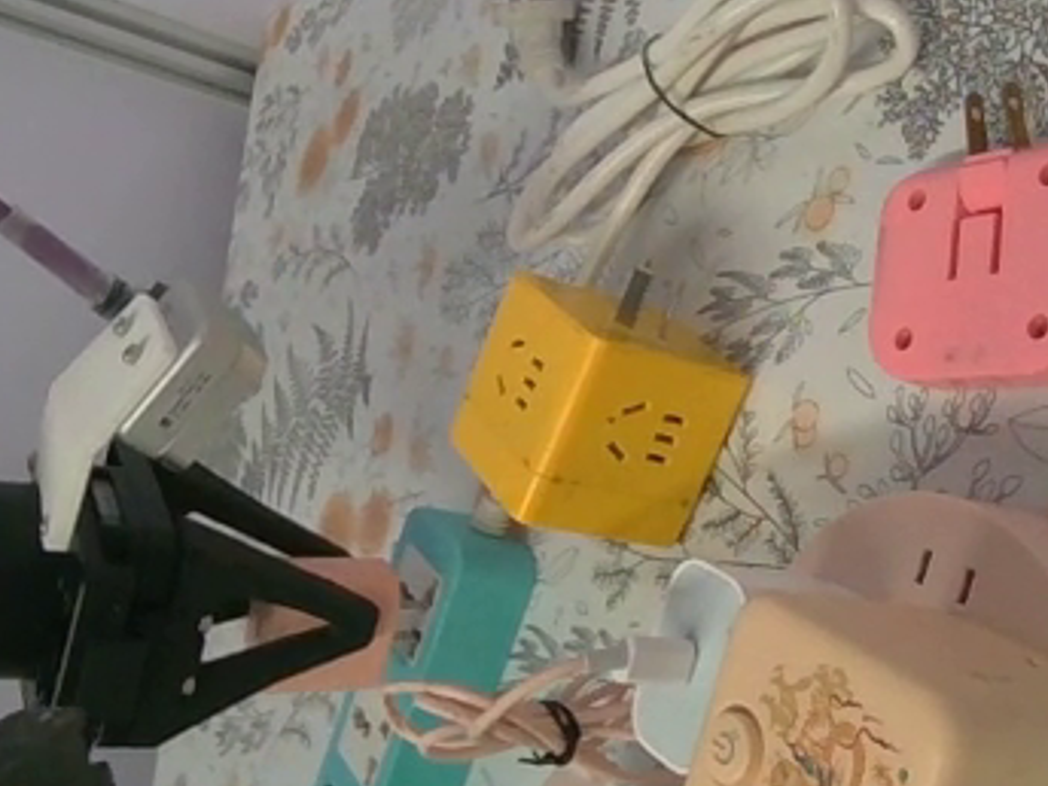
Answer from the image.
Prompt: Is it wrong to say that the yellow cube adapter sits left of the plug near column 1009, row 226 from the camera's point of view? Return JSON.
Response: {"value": "no"}

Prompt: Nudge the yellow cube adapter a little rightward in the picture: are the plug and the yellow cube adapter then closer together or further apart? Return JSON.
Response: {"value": "closer together"}

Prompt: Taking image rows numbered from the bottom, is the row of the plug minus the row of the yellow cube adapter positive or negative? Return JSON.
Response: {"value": "positive"}

